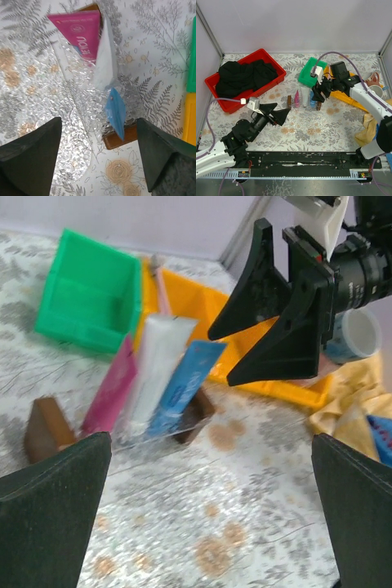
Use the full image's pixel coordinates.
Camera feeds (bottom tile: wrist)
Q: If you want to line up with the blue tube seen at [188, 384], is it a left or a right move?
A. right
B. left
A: B.
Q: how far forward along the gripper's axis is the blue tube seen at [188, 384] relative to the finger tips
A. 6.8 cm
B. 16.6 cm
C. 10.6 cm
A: B.
